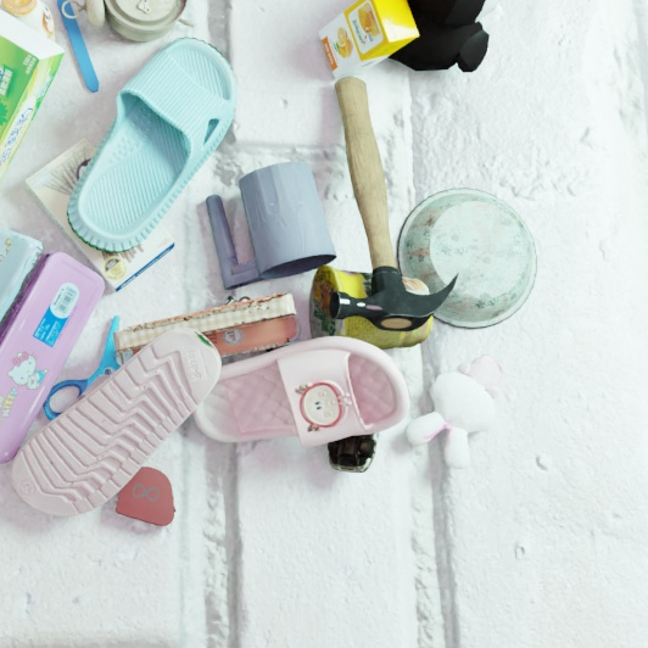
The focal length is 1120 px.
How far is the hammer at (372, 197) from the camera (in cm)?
116.1
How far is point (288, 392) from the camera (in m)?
1.069
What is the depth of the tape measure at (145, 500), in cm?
110.8
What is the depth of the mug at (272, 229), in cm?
116.9
